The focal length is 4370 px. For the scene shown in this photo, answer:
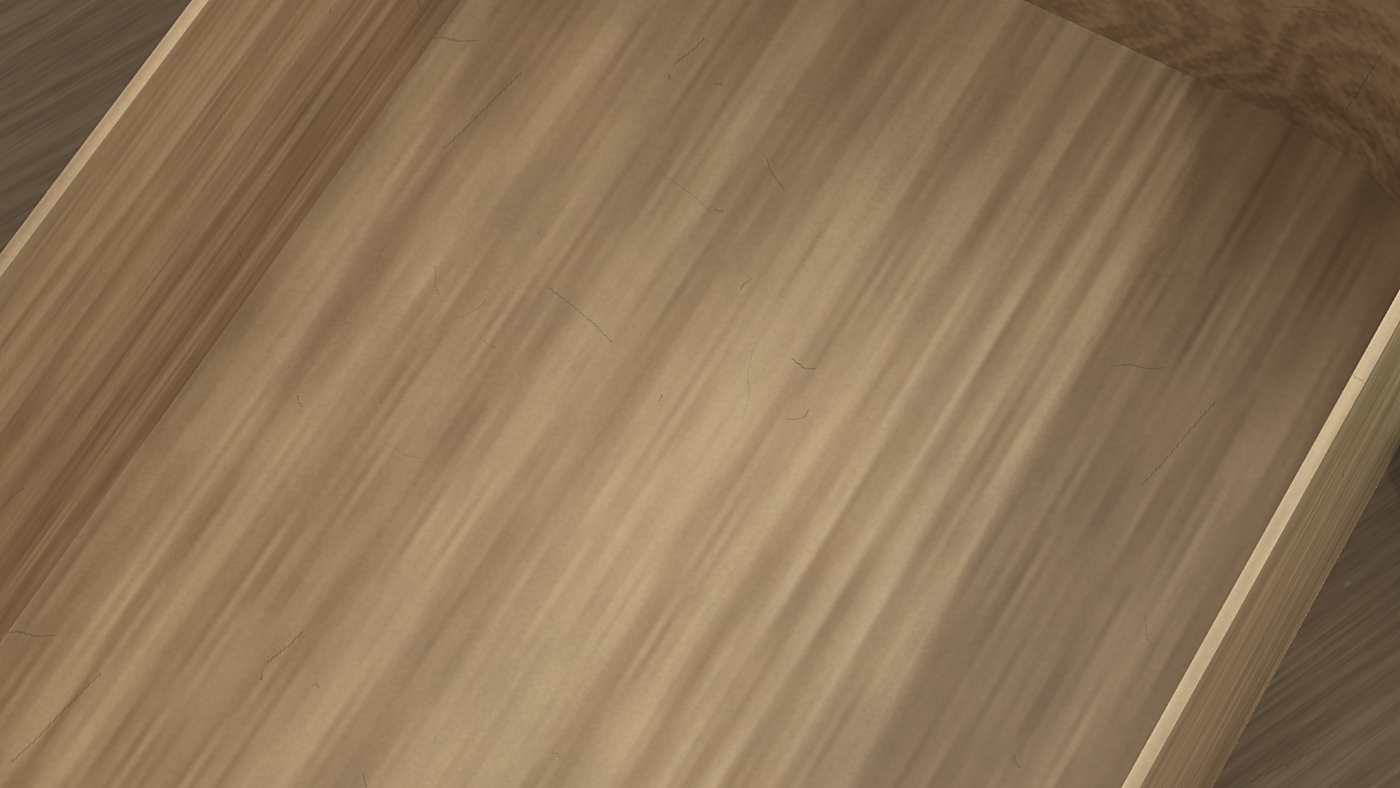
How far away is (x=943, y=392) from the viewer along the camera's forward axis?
69.8 centimetres

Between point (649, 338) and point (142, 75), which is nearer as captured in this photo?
point (142, 75)

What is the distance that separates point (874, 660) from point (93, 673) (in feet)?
0.394

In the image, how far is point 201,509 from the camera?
2.247 ft

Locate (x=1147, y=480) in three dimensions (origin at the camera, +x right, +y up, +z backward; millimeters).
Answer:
(71, -14, -691)

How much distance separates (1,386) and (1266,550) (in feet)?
0.597

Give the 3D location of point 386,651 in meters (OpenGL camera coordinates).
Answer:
(-0.048, -0.040, -0.673)

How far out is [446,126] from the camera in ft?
2.368

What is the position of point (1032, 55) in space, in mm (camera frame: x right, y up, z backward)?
(56, 57, -731)

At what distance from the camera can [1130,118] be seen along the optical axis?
725 millimetres

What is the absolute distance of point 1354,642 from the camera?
681 millimetres

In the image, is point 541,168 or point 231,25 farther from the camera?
point 541,168

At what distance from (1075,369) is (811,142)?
0.060 meters

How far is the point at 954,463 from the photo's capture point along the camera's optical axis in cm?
69.2

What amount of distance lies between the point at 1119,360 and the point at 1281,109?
5.5 centimetres

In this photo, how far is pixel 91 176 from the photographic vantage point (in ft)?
2.044

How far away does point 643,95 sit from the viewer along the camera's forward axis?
72.6cm

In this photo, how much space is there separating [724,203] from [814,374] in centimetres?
3.5

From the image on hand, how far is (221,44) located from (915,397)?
0.421ft

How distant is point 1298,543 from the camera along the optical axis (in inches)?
24.43
